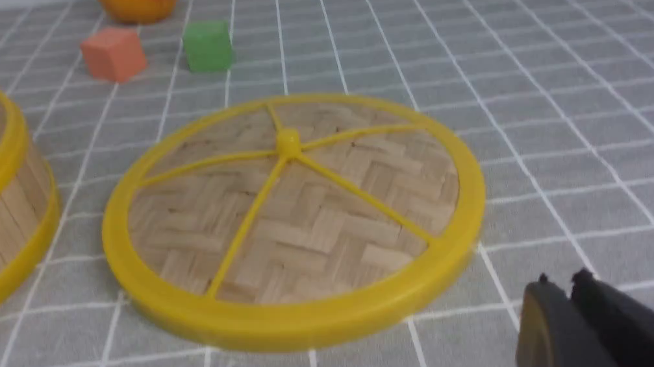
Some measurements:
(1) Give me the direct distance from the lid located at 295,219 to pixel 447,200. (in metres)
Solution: 0.085
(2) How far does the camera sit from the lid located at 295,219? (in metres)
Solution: 0.316
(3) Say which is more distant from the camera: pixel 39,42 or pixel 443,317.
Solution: pixel 39,42
